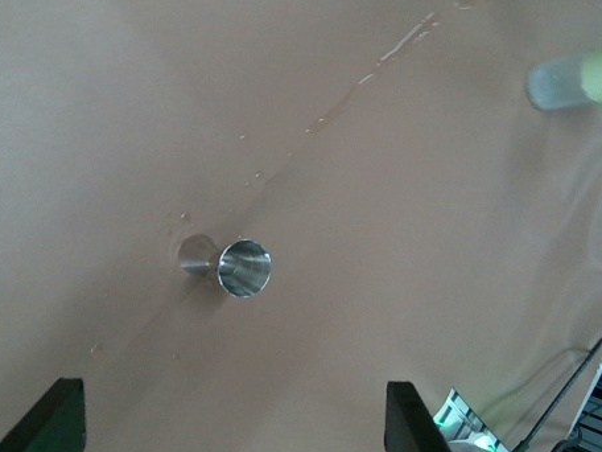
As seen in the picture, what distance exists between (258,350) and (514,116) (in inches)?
19.64

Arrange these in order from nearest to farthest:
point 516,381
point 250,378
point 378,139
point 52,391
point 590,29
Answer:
point 52,391
point 250,378
point 378,139
point 516,381
point 590,29

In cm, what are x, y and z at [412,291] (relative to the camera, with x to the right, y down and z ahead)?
(14.2, 8.3, 66.9)

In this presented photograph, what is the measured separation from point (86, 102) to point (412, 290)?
446 millimetres

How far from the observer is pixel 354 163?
0.612 metres

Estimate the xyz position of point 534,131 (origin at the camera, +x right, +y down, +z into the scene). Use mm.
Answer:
(347, -142, 774)

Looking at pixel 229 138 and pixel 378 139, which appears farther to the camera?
pixel 378 139

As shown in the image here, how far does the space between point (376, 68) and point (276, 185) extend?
7.88 inches

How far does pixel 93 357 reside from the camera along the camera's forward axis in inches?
18.65

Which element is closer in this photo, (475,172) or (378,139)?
(378,139)

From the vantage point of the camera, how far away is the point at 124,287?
1.590 ft

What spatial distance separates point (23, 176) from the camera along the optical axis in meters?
0.433

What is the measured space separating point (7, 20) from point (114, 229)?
206 mm

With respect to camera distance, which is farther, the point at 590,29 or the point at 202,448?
the point at 590,29

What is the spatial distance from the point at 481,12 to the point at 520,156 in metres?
0.214

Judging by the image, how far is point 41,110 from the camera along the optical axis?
1.434 ft

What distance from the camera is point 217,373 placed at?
53.8 centimetres

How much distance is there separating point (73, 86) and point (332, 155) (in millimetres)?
288

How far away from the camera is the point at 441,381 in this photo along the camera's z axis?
0.702 m

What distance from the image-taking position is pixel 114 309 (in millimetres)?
481

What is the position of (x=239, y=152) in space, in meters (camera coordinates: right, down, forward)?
(-0.065, -0.078, 0.537)

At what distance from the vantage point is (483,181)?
72.4 cm

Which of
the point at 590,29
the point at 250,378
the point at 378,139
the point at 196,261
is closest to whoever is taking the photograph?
the point at 196,261
